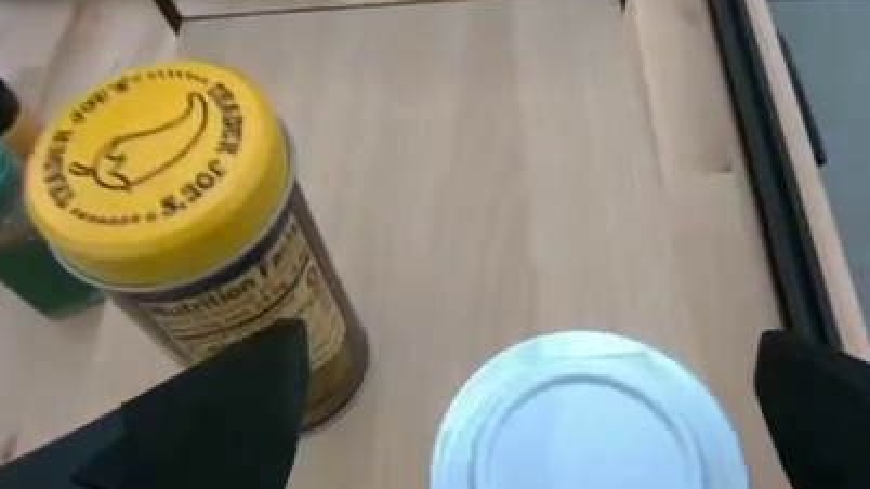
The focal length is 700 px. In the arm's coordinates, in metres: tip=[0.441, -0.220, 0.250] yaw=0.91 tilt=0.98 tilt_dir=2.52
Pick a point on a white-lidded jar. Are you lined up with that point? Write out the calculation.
White-lidded jar: at (587, 472)
Where the gripper would land if lowered straight down: (539, 356)
Error right in the image: about 0.005 m
Error up in the image: about -0.019 m
Image right, in the arm's axes = (cos(yaw), sin(yaw)) = (cos(0.91), sin(0.91)) = (0.614, 0.790)
Image up, in the arm's axes = (-sin(yaw), cos(yaw)) = (-0.790, 0.614)
Move = error right * image right + error up * image up = 0.005 * (0.614, 0.790) + (-0.019) * (-0.790, 0.614) = (0.018, -0.008) m
New position = tip + move = (0.441, -0.220) + (0.018, -0.008) = (0.459, -0.228) m
Distance to move = sqrt(0.018^2 + (-0.008)^2) = 0.01970 m
Lined up (within 0.02 m)? 0.01970 < 0.02, so yes
